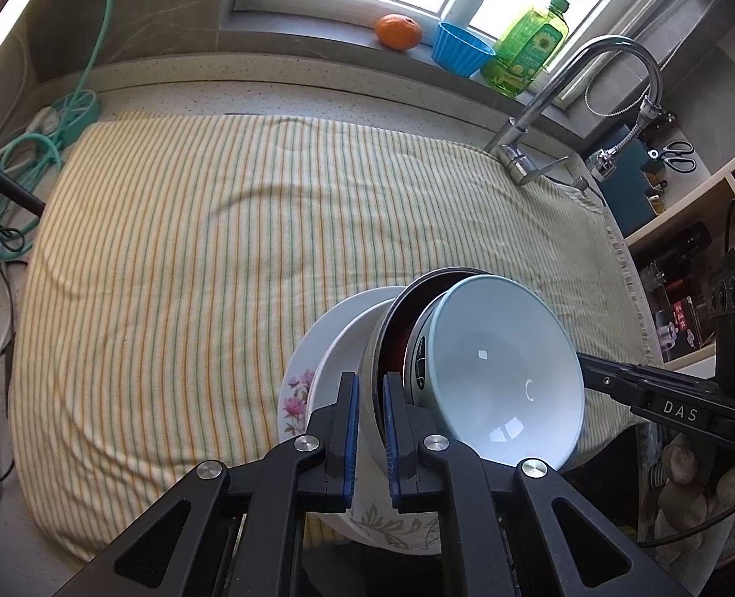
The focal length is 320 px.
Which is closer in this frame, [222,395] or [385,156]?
[222,395]

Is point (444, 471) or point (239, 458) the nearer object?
point (444, 471)

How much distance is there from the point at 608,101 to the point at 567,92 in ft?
0.386

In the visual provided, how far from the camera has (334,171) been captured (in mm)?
308

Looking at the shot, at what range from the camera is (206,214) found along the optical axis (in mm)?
242

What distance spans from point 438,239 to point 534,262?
5.91 inches

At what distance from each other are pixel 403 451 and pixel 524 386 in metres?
0.109

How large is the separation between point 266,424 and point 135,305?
0.446ft

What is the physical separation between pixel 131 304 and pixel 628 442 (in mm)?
797

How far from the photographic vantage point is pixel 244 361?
0.701 ft

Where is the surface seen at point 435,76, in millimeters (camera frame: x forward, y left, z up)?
(433, -114, 375)

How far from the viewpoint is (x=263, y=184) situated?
268 mm

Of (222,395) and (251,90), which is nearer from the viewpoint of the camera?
(222,395)

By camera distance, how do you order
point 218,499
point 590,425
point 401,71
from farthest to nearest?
point 401,71 > point 590,425 > point 218,499

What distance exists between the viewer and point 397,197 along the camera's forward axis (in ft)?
1.046

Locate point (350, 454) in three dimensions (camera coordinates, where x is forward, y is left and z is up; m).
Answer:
(0.077, 0.005, -0.041)

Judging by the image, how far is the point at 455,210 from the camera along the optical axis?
1.135 ft

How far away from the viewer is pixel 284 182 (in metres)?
0.276

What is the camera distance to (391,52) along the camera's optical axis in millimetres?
387

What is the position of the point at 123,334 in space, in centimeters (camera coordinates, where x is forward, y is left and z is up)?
(18.6, 18.3, -2.7)

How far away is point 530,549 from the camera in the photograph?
4.6cm

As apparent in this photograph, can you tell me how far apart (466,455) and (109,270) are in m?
0.273

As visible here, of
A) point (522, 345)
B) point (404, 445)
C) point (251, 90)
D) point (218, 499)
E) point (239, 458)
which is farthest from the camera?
point (251, 90)
